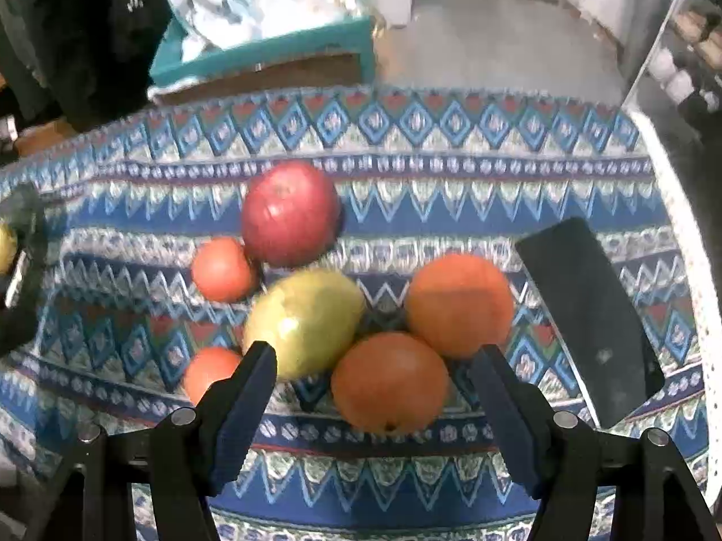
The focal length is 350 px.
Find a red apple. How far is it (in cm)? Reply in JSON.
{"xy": [292, 205], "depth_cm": 21.2}
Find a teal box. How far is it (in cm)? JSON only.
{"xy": [352, 35], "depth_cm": 42.9}
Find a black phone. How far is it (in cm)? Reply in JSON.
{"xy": [596, 322], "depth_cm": 21.4}
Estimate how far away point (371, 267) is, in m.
0.254
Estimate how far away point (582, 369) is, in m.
0.204
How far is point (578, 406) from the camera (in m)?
0.198
